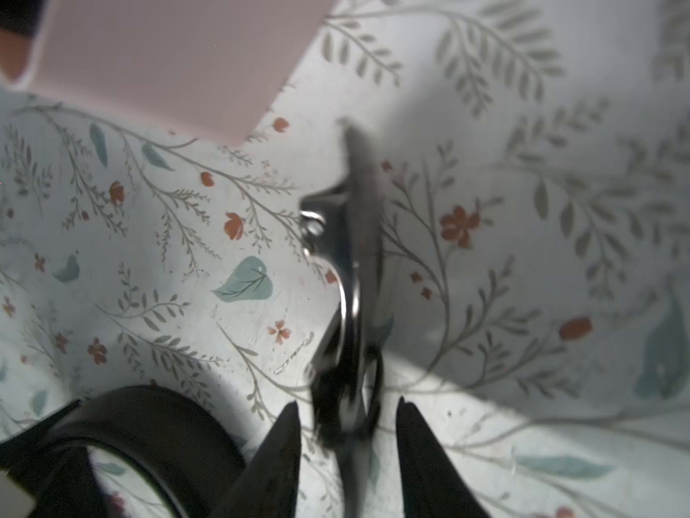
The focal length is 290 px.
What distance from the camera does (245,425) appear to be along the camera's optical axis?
0.15m

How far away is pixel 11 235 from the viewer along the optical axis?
200 millimetres

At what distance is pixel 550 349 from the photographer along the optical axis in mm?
97

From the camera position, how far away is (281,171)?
0.407 feet

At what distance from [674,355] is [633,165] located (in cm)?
5.5

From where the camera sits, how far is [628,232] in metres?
0.09

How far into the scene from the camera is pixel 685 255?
8.2 centimetres

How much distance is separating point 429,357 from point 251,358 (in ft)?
0.28

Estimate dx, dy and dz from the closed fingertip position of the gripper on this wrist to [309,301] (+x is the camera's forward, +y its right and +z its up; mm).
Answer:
(31, -19, 32)

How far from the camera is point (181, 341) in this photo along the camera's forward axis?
0.515 feet

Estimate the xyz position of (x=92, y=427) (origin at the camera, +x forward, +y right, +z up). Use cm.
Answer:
(14.2, -12.0, -7.5)

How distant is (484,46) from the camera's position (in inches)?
3.64

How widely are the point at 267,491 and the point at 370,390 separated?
2.58 inches

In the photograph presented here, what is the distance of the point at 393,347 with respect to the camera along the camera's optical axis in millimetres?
117

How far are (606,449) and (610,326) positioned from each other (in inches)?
1.55

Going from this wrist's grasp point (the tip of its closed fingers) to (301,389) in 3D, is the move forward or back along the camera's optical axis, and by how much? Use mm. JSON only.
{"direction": "forward", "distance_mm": 39}

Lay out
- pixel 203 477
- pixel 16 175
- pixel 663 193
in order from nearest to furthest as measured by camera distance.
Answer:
pixel 663 193 → pixel 203 477 → pixel 16 175

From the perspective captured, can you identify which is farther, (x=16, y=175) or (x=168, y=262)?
(x=16, y=175)

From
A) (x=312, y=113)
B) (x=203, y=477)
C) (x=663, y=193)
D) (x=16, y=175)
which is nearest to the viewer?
(x=663, y=193)

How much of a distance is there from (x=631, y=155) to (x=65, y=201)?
0.881 feet

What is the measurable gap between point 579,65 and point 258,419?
0.18 m

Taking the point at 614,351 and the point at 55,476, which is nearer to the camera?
the point at 614,351

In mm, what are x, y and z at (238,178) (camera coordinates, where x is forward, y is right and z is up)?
(132, -48, 34)

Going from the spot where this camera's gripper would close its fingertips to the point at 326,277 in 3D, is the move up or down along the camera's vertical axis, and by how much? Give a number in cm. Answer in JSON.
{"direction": "up", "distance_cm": 4.2}

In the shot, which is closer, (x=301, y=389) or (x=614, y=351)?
(x=614, y=351)

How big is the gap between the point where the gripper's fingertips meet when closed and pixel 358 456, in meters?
0.04

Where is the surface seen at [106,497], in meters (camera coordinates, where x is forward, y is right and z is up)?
(0.197, -0.156, -0.146)
